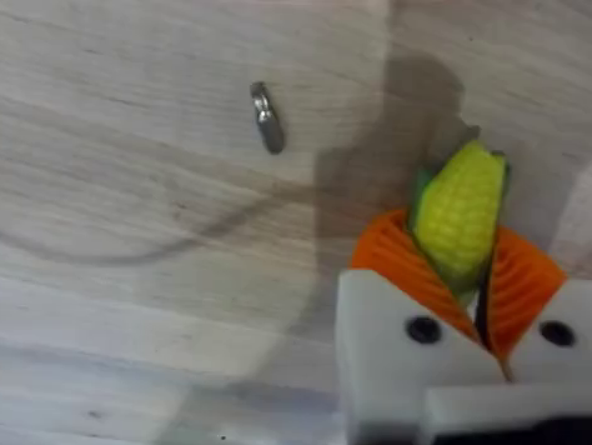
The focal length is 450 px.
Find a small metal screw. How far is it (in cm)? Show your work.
Pixel: (266, 119)
Edges: (254, 82), (279, 153)
Size in pixels = sqrt((279 - 254)**2 + (153 - 82)**2) = 75 px
True size ~ 2.8 cm
Depth = focal length * true size / size in pixels = 450 * 2.8 / 75 = 16.8 cm
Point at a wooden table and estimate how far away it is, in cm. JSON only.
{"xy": [96, 164], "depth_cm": 17.8}
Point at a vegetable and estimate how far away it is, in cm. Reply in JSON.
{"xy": [460, 213], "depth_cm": 17.2}
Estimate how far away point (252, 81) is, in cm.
16.5
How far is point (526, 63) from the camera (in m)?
0.165
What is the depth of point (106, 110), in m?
0.168
